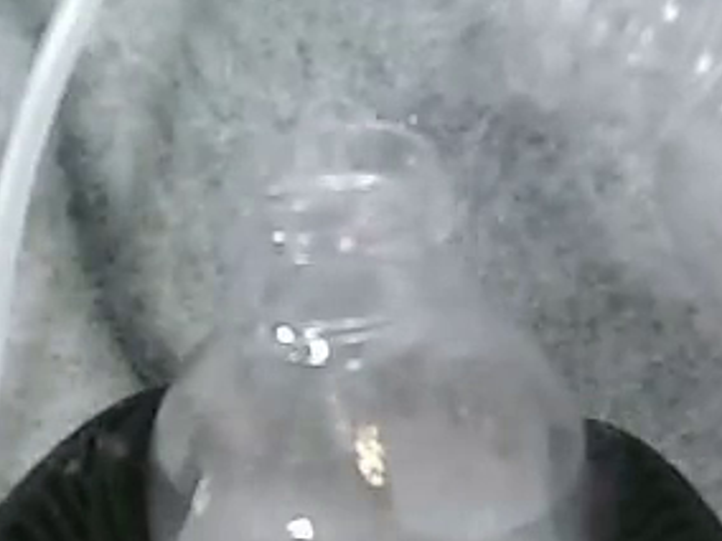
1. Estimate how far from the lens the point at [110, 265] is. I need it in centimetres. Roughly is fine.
12cm
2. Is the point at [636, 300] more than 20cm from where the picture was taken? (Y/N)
N
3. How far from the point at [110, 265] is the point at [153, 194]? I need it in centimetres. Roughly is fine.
1cm
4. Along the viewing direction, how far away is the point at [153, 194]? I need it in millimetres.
120mm
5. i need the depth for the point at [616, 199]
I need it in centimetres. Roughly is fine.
12cm
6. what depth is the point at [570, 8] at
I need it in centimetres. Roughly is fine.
11cm
